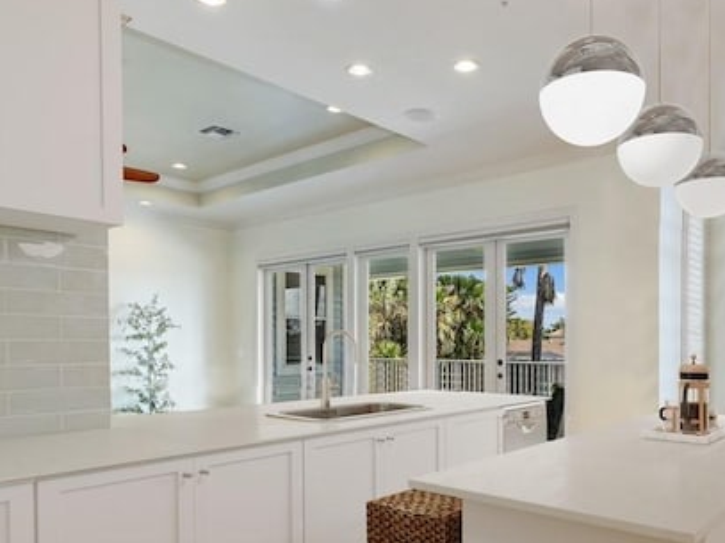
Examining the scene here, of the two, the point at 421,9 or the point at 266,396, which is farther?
the point at 266,396

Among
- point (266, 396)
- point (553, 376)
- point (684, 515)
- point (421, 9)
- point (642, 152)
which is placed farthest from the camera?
point (266, 396)

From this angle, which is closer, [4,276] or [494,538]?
[494,538]

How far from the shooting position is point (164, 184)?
7182 millimetres

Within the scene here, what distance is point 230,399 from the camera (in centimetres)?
800

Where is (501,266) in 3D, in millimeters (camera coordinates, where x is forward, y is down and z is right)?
(5419, -42, 1228)

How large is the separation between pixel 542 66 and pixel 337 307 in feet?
13.4

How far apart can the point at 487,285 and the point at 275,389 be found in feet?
11.0

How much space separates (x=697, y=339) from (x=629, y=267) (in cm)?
127

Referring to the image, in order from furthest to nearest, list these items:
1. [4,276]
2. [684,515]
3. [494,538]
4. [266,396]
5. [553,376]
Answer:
[266,396] → [553,376] → [4,276] → [494,538] → [684,515]

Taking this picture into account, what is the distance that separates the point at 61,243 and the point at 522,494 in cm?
202

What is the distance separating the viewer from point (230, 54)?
135 inches

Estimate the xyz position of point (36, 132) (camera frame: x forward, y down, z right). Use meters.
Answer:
(2.09, -0.42, -0.99)

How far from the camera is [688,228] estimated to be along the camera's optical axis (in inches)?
198

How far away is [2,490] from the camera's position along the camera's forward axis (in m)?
1.73

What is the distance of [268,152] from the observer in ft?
19.9

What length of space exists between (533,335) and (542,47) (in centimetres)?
265

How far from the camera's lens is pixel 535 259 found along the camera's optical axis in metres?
5.26

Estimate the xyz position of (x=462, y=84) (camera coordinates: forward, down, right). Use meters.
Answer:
(3.74, -1.09, 0.60)

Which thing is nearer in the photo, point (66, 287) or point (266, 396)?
point (66, 287)

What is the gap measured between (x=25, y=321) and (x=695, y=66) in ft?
11.4

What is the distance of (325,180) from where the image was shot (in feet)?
19.6

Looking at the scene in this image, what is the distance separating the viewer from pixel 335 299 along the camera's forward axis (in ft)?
23.3
